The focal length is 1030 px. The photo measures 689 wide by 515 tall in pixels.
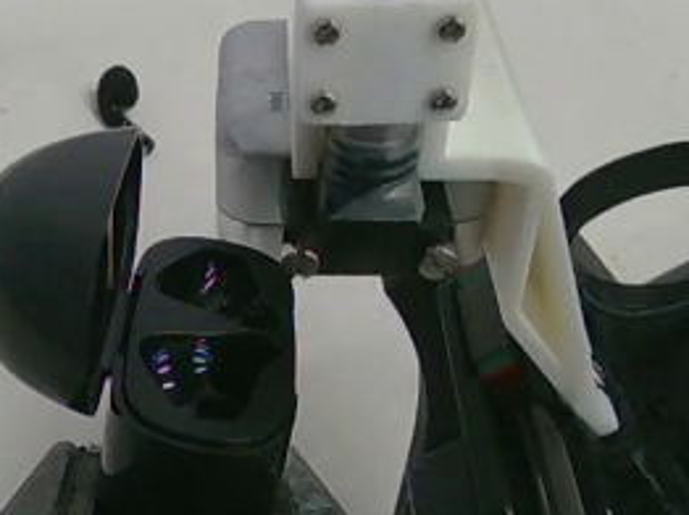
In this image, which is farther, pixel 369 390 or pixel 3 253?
pixel 369 390

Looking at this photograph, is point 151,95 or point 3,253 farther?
point 151,95

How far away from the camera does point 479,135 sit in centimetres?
14.6

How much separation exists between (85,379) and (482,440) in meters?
0.079

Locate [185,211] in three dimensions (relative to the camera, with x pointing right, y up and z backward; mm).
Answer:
(-54, 15, -345)

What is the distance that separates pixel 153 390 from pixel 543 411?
0.081 m

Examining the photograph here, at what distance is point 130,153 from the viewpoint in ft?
0.389

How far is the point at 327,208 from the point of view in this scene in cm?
14.5

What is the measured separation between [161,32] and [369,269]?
0.271 meters

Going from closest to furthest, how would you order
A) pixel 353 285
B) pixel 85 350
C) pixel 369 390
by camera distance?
1. pixel 85 350
2. pixel 369 390
3. pixel 353 285

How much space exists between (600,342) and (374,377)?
0.505ft

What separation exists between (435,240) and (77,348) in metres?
0.063

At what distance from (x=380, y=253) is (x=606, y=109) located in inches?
14.17

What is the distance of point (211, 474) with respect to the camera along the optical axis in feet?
0.347

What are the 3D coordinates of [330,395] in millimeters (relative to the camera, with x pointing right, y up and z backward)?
(-5, -43, -321)

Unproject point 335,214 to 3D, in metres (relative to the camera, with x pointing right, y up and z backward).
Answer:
(-0.002, 0.006, -0.145)

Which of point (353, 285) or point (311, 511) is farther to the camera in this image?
point (353, 285)

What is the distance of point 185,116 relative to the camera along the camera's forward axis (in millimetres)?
373

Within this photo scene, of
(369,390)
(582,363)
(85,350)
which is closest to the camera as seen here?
(85,350)

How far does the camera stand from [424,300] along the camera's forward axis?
181 millimetres

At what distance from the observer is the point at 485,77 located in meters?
0.153

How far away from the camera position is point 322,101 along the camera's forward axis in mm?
131

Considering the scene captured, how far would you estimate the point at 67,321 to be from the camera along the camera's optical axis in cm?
10.2
